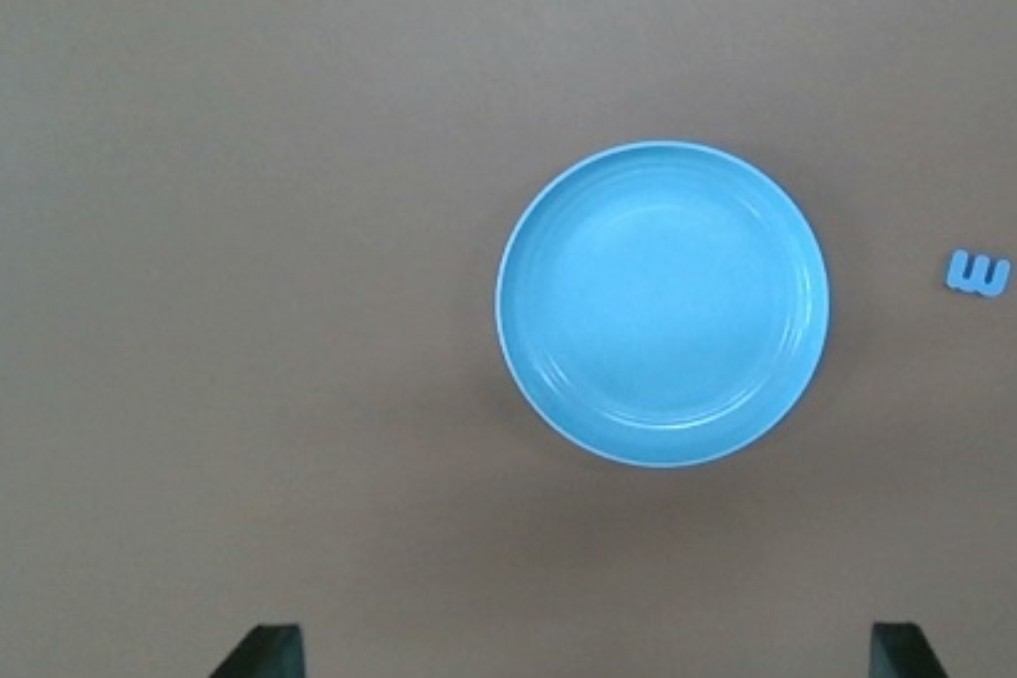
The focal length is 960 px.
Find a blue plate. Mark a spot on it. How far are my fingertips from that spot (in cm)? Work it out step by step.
Where the fingertips would meet: at (590, 646), depth ≈ 16.4 cm
Blue plate: at (664, 303), depth ≈ 58.6 cm
Ahead = object depth − fingertip depth = 58.6 − 16.4 = 42.2 cm
Right of the fingertips ≈ 1.8 cm
Down from the fingertips ≈ -5.0 cm
Straight-line distance = √(ahead² + right² + down²) = √(42.2² + 1.8² + (-5.0)²) = 42.5 cm
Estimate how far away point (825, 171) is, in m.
0.579
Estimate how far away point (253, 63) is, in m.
0.567
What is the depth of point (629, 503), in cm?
61.2
